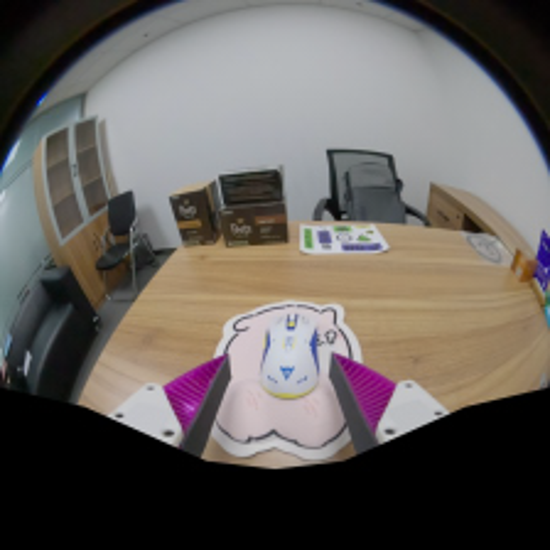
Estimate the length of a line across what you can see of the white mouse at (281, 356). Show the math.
True size ≈ 5.6 cm
Endpoints: (263, 356), (315, 356)
Size in the image = 315 − 263 = 52 px
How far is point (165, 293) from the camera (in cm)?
39.7
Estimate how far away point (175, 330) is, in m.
0.316
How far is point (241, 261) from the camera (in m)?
0.459
